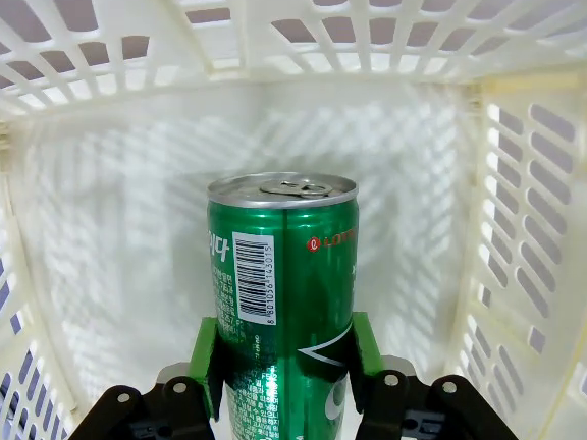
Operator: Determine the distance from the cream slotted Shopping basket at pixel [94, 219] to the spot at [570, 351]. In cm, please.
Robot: 21.0 centimetres
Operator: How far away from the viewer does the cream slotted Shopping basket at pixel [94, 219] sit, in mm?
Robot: 160 millimetres
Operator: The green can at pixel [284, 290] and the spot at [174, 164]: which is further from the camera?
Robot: the spot at [174, 164]
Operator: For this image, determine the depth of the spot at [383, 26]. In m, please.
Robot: 0.084 metres
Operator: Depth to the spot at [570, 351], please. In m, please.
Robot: 0.101 metres
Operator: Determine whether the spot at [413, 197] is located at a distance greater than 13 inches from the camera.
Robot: nope
